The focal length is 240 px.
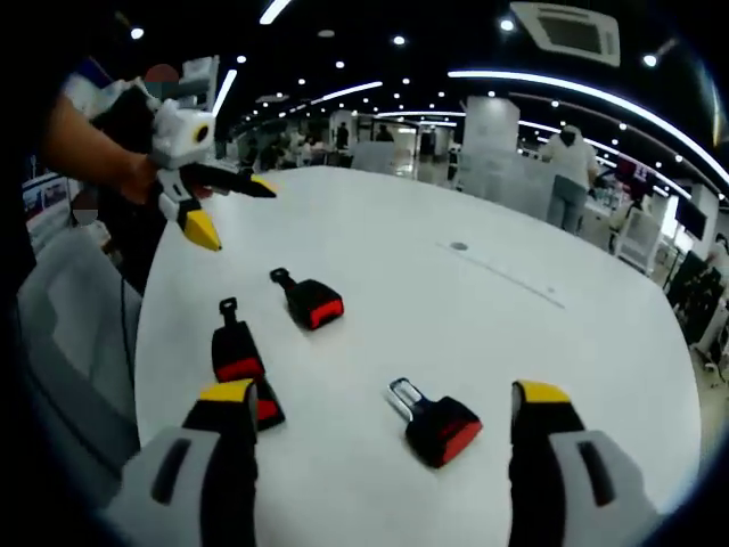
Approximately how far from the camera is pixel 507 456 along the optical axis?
0.458 feet

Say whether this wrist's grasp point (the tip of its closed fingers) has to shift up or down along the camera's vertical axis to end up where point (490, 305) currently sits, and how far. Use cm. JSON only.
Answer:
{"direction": "up", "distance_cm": 2.4}

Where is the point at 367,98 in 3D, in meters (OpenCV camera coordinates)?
(-0.149, -4.830, 5.093)

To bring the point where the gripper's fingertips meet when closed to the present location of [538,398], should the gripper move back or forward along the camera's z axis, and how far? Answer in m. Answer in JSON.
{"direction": "back", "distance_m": 0.049}

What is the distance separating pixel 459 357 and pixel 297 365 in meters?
0.170

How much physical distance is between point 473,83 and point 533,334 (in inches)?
216.28

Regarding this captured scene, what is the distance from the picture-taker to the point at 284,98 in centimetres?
456.2

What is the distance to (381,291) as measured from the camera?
1.116 feet

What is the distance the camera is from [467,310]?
0.309 m

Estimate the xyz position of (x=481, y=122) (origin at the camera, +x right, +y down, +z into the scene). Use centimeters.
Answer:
(231.5, -337.1, 397.0)

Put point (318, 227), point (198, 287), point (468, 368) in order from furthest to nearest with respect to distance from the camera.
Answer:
point (318, 227), point (198, 287), point (468, 368)

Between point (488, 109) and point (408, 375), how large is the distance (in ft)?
18.587

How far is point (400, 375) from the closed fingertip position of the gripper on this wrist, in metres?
0.103

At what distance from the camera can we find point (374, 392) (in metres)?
0.204

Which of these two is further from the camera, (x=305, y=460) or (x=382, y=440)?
(x=382, y=440)

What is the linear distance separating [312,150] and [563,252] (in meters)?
5.679

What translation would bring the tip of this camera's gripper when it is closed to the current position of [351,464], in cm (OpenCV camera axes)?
(-2.0, 7.9, 1.9)

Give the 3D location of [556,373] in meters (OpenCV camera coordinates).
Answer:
(0.217, 0.110, 0.209)

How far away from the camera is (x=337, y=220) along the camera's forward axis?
0.587 metres

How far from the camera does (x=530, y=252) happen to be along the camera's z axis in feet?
1.635

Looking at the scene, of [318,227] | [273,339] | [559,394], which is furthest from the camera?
[318,227]

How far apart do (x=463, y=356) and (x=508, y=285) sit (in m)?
0.199

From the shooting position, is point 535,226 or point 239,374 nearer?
point 239,374

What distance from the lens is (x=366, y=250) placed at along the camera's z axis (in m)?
0.450

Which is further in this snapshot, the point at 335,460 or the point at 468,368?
the point at 468,368

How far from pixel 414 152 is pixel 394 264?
591.9 centimetres

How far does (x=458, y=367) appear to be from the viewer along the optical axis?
229 millimetres
